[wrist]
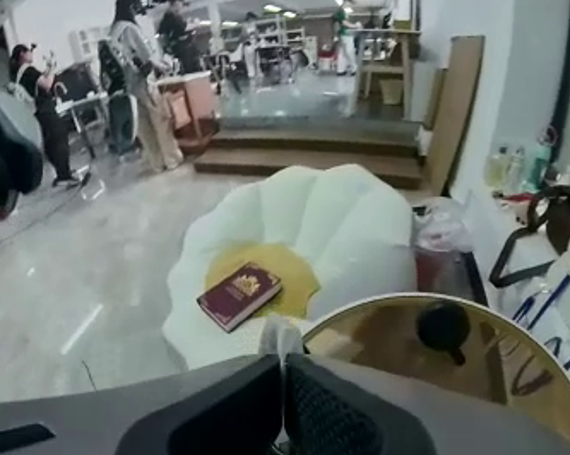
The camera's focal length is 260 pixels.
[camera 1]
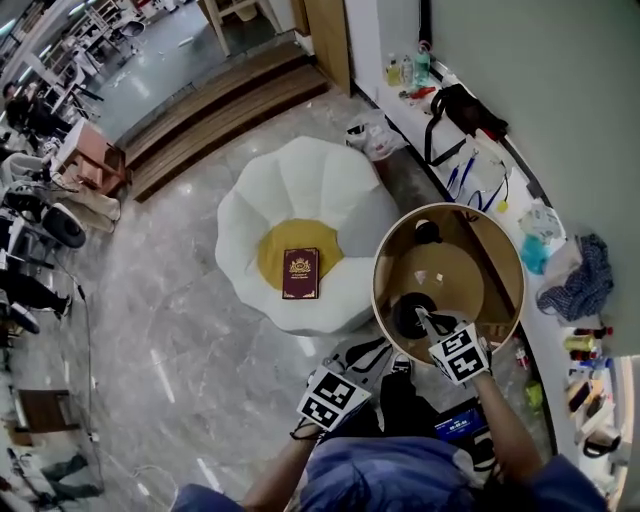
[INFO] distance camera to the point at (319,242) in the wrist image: 916 millimetres.
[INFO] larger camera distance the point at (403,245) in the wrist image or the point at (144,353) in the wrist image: The point at (144,353) in the wrist image.
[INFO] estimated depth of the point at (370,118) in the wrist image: 2198 millimetres.
